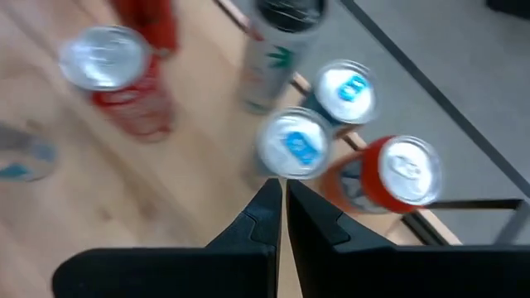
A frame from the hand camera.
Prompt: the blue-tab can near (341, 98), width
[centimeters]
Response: Probably around 5.2 cm.

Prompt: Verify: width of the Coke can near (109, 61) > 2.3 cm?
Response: Yes

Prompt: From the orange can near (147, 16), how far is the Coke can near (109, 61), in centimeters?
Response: Around 8.9 cm.

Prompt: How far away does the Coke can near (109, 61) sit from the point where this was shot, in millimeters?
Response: 190 mm or so.

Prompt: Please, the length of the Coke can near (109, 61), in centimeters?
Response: It's about 11.5 cm long.

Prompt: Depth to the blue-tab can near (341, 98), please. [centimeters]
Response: It's roughly 19.9 cm from the lens.

